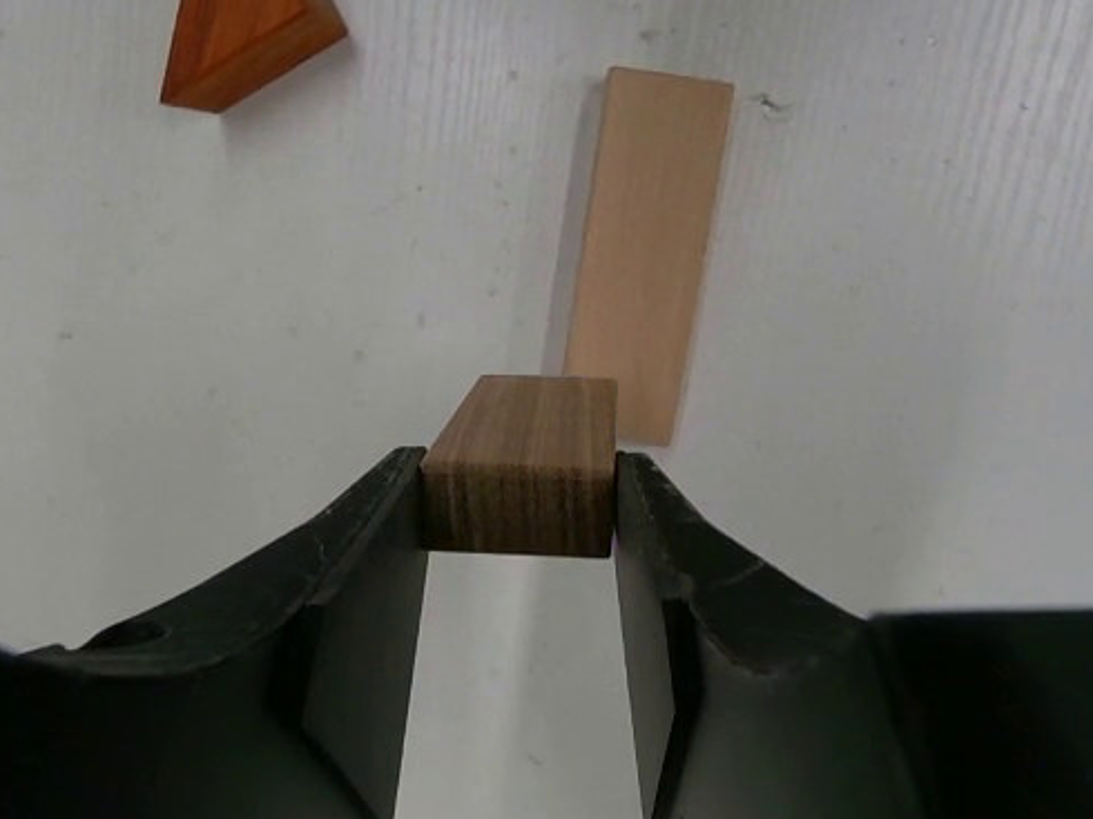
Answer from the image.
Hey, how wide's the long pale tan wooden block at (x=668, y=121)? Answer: 29 mm
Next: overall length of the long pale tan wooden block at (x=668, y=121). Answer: 85 mm
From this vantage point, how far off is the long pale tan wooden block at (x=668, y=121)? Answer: 203 mm
